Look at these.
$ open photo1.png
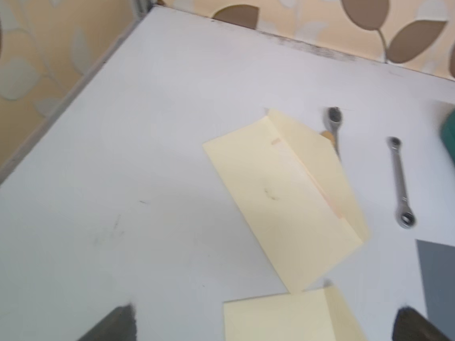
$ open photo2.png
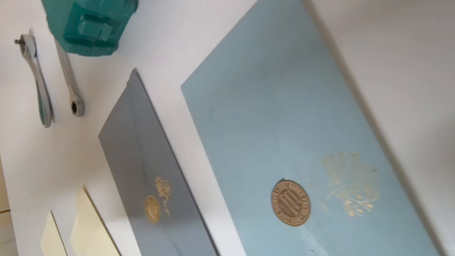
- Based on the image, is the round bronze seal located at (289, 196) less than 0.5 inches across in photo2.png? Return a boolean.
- False
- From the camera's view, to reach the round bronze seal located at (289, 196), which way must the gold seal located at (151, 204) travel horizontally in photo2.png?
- Right
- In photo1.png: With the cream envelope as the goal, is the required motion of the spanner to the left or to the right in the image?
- Left
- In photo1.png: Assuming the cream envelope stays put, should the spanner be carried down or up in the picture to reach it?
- Up
